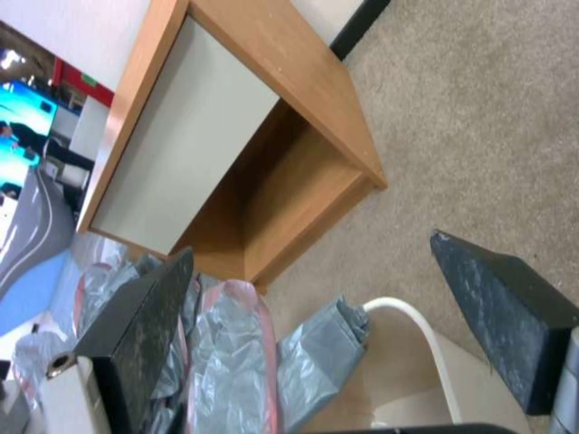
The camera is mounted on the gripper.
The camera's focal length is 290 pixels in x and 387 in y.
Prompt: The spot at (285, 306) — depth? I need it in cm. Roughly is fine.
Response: 72 cm

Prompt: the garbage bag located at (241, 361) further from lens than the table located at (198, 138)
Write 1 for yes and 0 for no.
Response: 0

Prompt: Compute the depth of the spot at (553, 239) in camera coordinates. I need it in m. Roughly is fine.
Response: 0.39 m

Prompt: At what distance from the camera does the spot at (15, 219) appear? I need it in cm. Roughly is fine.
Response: 395 cm

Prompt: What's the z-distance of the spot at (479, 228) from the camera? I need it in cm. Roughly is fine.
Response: 46 cm

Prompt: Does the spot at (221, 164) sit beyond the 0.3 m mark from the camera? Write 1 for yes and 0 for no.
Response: 1

